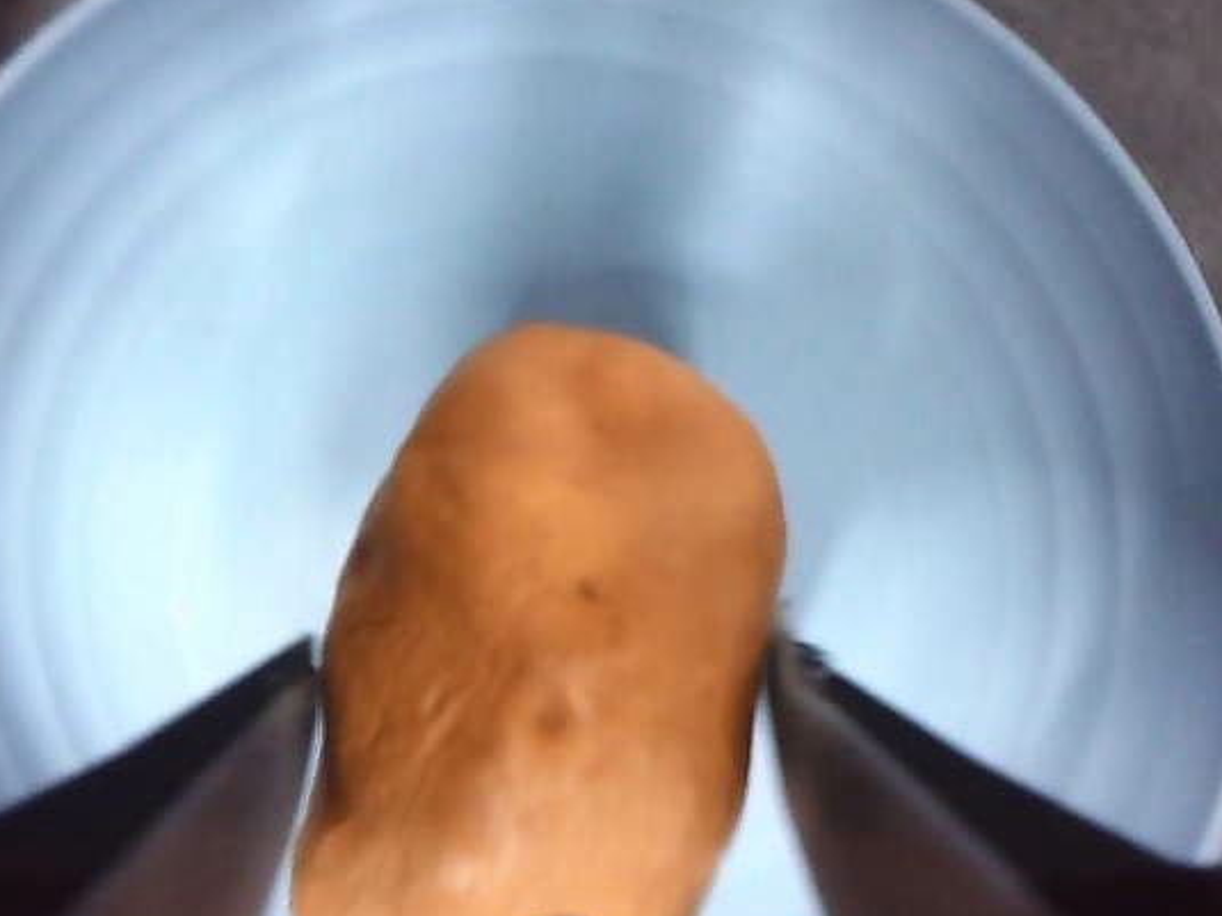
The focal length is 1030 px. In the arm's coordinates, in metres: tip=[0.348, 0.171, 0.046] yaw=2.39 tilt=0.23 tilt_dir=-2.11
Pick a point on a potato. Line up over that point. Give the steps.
Potato: at (544, 649)
Going straight down, the gripper lands at: (547, 661)
Gap right in the image ≈ 0.000 m
Gap up in the image ≈ 0.011 m
Image right, in the arm's axes = (cos(yaw), sin(yaw)) = (cos(2.39), sin(2.39)) = (-0.731, 0.683)
Image up, in the arm's axes = (-sin(yaw), cos(yaw)) = (-0.683, -0.731)
Move = gap right × image right + gap up × image up = 0.000 × (-0.731, 0.683) + 0.011 × (-0.683, -0.731) = (-0.008, -0.008) m
New position = tip + move = (0.348, 0.171) + (-0.008, -0.008) = (0.340, 0.163) m
Distance to move = √((-0.008)² + (-0.008)²) = 0.011 m
Lined up before the move (within 0.02 m)? 0.011 < 0.02, so yes
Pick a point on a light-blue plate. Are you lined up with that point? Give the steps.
Light-blue plate: at (94, 373)
Going straight down, the gripper lands at: (547, 661)
Gap right in the image ≈ -0.069 m
Gap up in the image ≈ 0.034 m
Image right, in the arm's axes = (cos(yaw), sin(yaw)) = (cos(2.39), sin(2.39)) = (-0.731, 0.683)
Image up, in the arm's axes = (-sin(yaw), cos(yaw)) = (-0.683, -0.731)
Move = gap right × image right + gap up × image up = -0.069 × (-0.731, 0.683) + 0.034 × (-0.683, -0.731) = (0.027, -0.072) m
New position = tip + move = (0.348, 0.171) + (0.027, -0.072) = (0.375, 0.099) m
Distance to move = √(0.027² + (-0.072)²) = 0.077 m
Lined up (within 0.02 m)? 0.077 ≥ 0.02, so no
